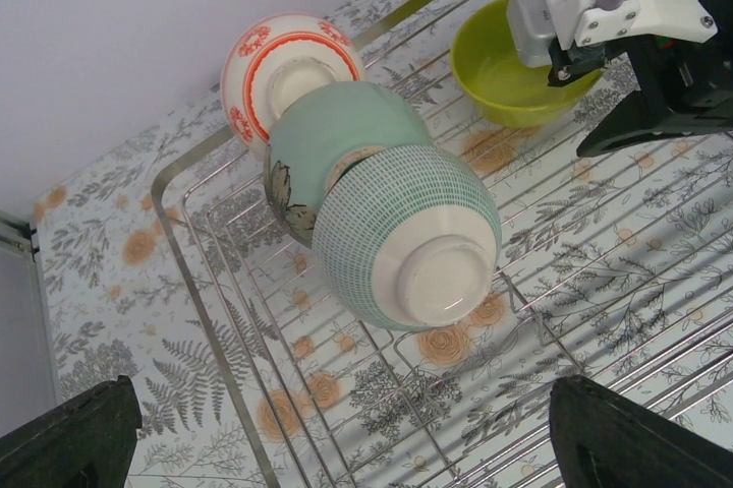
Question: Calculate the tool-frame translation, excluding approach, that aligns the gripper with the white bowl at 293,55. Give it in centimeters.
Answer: 3.1 cm to the left and 6.1 cm up.

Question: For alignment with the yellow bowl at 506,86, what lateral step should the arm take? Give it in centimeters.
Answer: 14.3 cm to the right.

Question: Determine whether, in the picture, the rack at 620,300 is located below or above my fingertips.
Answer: Above.

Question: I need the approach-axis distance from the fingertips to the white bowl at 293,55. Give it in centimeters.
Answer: 24.2 cm.

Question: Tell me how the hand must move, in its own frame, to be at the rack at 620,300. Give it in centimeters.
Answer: 20.7 cm to the right, 10.2 cm down and 20.4 cm forward.

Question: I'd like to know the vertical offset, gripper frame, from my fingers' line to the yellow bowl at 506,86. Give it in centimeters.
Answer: 3.4 cm up.

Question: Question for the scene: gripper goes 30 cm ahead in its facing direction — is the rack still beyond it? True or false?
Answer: False.

